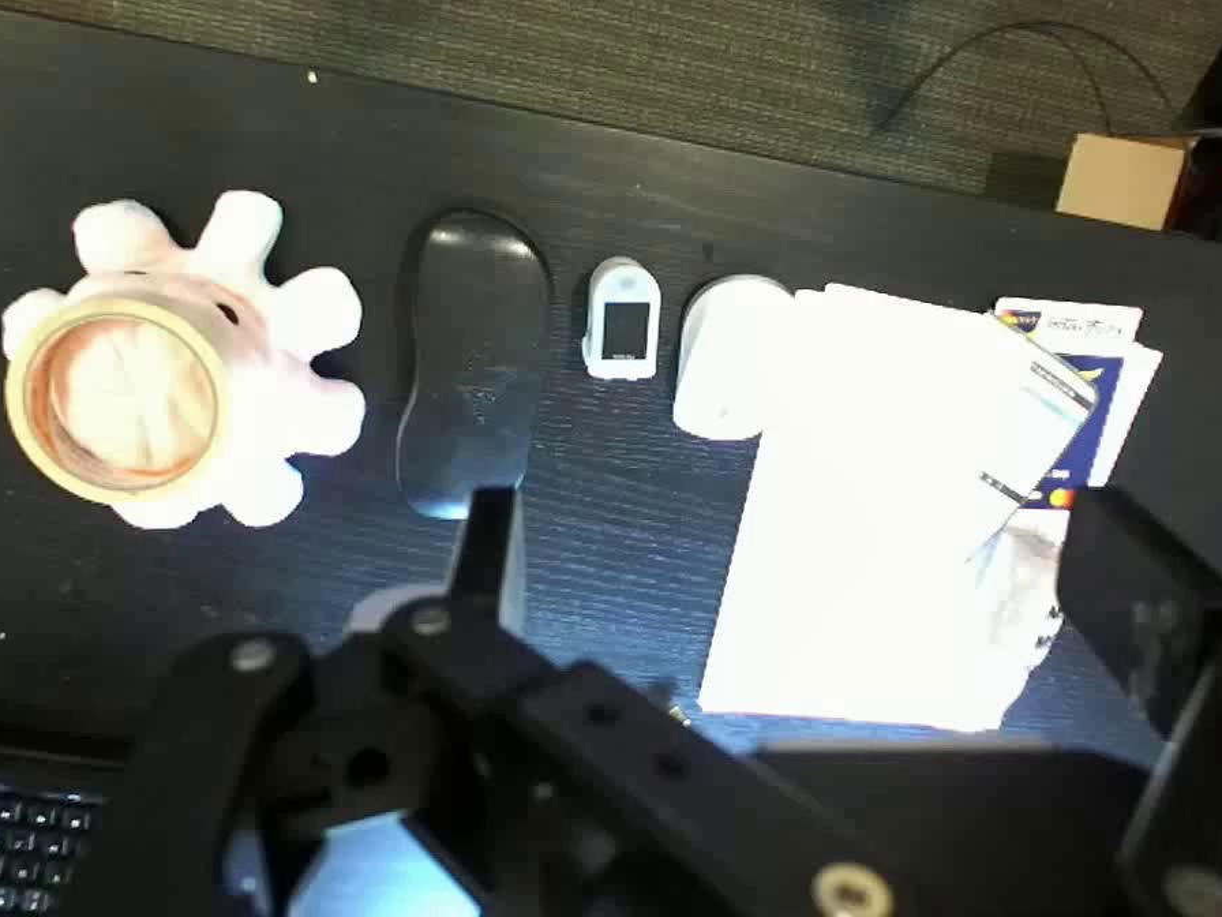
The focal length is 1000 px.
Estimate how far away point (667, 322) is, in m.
0.562
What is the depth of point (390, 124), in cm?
50.5
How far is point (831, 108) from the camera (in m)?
1.248
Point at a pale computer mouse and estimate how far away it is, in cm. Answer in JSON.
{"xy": [741, 307], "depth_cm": 53.5}
